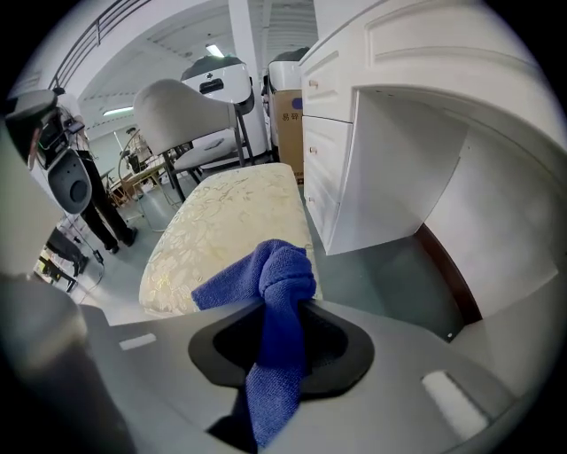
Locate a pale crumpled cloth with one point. Not in frame.
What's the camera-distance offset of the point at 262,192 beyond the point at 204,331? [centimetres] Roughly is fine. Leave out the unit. 16
